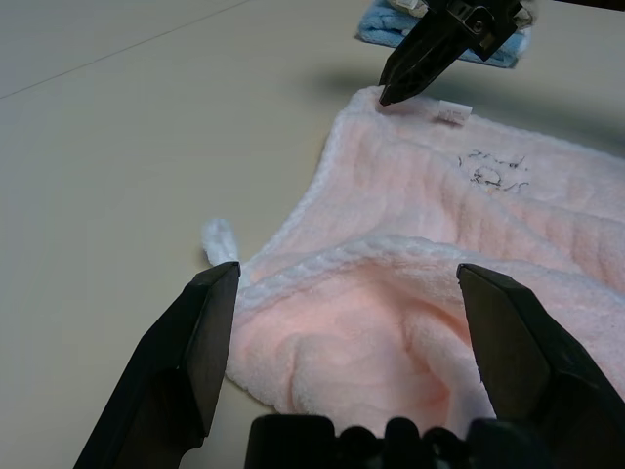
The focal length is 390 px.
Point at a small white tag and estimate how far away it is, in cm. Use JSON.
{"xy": [454, 112], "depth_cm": 30.0}
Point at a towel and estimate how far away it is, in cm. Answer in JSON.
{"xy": [350, 331], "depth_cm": 17.2}
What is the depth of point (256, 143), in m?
0.291
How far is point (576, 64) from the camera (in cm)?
40.1
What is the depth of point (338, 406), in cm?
14.5
